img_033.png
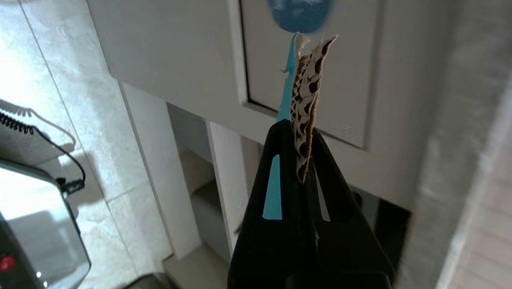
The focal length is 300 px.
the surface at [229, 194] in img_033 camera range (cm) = 63.8
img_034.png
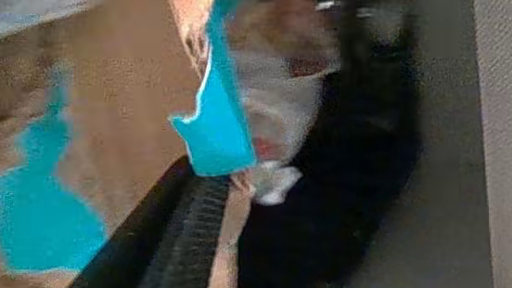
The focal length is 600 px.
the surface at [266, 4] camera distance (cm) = 46.9
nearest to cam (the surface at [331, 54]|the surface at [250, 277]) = surface at [250, 277]
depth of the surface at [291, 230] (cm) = 39.7
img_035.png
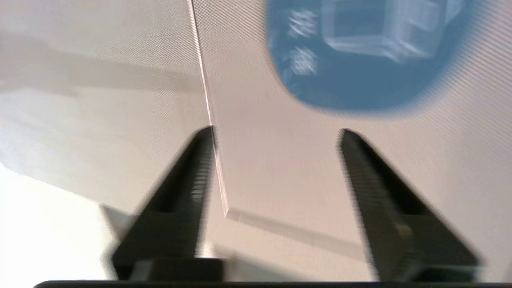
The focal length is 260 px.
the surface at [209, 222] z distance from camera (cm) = 25.2
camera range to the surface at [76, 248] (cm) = 62.4
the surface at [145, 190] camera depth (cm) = 26.4
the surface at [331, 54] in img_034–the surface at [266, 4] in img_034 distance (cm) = 6.8
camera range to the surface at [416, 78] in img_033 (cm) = 21.0
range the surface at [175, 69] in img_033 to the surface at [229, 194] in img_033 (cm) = 28.6
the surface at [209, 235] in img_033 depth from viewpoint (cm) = 108.0
